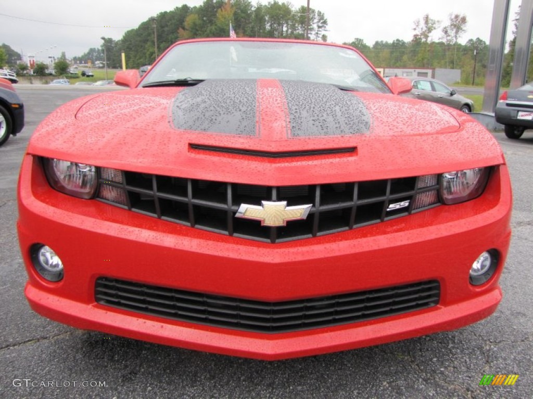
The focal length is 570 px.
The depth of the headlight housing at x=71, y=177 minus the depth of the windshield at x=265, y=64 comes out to -4 ft.
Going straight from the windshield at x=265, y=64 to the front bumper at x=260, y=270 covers 6 ft.
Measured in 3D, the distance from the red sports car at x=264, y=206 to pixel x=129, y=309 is 2 ft.
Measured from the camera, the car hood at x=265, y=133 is 7 ft away.
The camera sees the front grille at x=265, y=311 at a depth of 7 ft.
